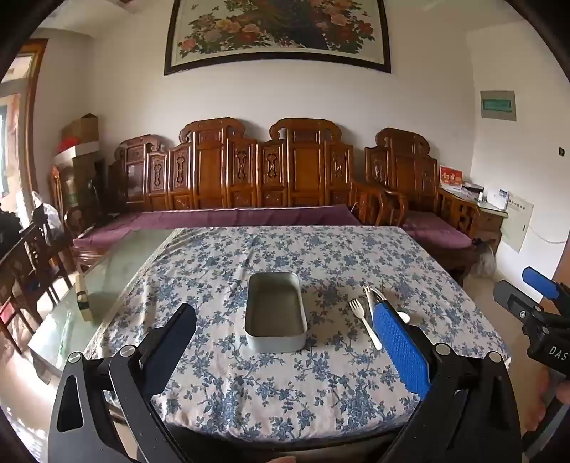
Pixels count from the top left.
delta depth the white fork at (360, 315) vs the blue-flowered cloth at (285, 392)? No need to be exact. -> 16 centimetres.
delta depth the carved wooden bench at (249, 178) vs the grey metal box at (275, 313)? No need to be exact. -> 101 centimetres.
delta depth the spot at (418, 128) vs the spot at (160, 383)? No need to be exact. -> 134 centimetres.
delta depth the spot at (108, 284) vs the spot at (298, 373)? No need to be exact. -> 19 centimetres.
Is the separation between the spot at (282, 389) and the camera under 70 centimetres? -> Yes.
How far away does the spot at (421, 157) sit from the point where this was shot? No need to be exact. -> 146 centimetres.
